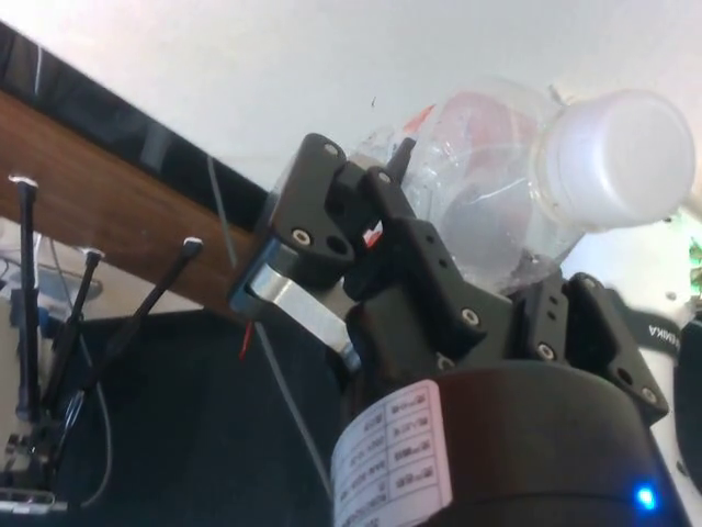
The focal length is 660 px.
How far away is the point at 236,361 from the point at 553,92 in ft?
3.556

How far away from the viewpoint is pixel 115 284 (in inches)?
57.79

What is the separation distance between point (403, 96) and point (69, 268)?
1008 millimetres

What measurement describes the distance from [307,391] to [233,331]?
0.269 meters

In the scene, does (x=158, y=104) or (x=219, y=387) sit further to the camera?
(x=219, y=387)

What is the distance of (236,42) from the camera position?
559 mm

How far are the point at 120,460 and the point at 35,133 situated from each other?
3.110 ft

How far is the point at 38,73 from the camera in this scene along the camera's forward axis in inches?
28.46

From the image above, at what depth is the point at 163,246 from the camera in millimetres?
1127

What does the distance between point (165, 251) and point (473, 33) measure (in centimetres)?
78.2

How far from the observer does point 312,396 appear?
1343 millimetres

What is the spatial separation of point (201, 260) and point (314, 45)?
67.7 centimetres

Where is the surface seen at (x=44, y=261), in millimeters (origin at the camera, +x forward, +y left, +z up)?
(1358, 621, 27)

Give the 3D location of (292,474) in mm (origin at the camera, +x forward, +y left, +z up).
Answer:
(1338, 119, -399)

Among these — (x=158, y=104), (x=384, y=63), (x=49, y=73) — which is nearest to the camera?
(x=384, y=63)

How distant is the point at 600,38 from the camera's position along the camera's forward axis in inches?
19.28

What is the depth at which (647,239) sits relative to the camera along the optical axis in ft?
2.206

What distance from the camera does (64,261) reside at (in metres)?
1.339

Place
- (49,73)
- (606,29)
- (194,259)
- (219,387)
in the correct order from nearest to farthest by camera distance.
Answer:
(606,29)
(49,73)
(194,259)
(219,387)

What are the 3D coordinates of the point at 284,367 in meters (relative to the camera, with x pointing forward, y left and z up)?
(1.405, 0.142, -0.194)

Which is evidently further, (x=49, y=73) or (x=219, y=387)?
(x=219, y=387)

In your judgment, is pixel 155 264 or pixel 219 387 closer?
pixel 155 264

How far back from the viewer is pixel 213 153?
2.411ft
